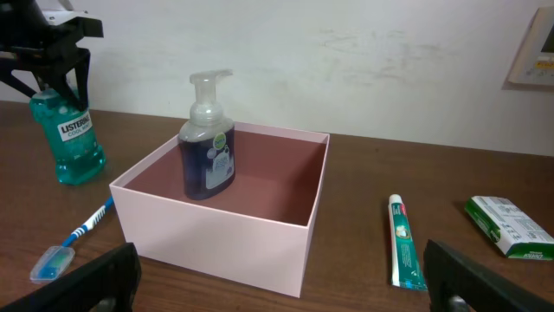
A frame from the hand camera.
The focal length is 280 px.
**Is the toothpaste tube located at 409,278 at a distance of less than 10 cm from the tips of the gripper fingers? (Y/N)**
N

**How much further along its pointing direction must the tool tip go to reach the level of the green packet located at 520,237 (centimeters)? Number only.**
17.8

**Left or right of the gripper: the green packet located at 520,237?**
right

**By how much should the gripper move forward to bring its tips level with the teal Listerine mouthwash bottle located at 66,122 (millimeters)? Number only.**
288

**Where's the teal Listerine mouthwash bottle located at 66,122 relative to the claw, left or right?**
left

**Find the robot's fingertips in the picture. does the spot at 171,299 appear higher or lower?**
lower

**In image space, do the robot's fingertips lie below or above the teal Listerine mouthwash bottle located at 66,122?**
below

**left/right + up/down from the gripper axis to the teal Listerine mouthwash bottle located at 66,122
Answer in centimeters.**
left 28.5, down 4.6

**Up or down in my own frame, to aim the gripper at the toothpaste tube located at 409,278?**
down

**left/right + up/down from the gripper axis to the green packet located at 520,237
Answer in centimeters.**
right 27.8, down 14.5

